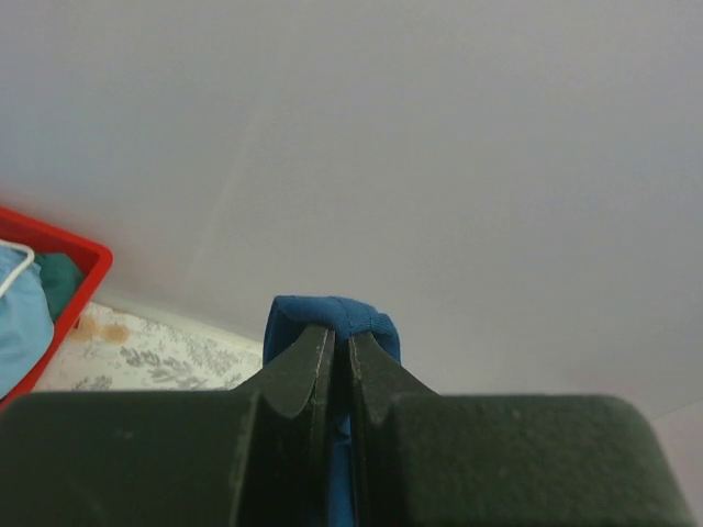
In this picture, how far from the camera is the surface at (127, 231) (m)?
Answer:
0.496 m
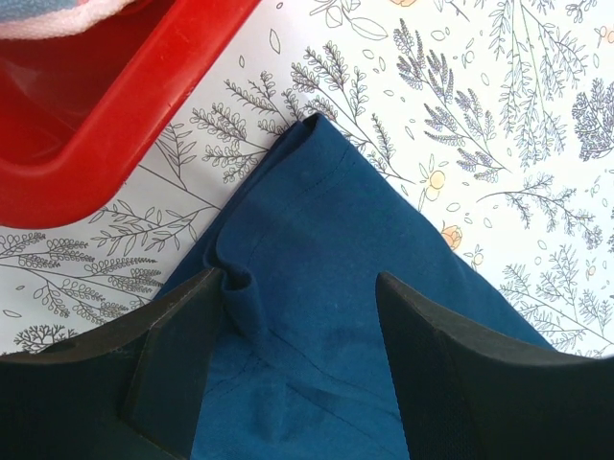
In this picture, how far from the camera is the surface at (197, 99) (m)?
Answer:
0.160 m
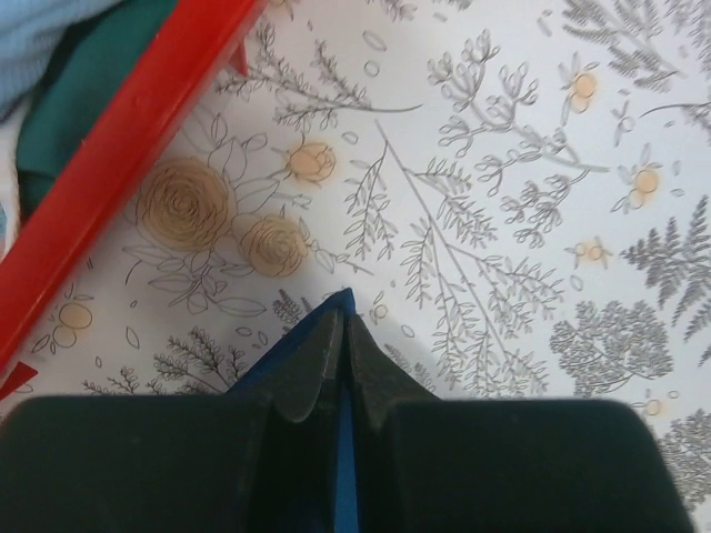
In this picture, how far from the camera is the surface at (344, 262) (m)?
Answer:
0.196 m
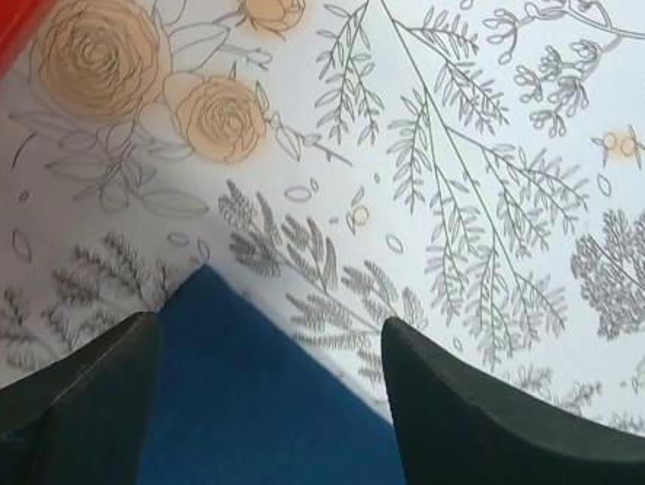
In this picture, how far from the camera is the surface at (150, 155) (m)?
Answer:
0.174 m
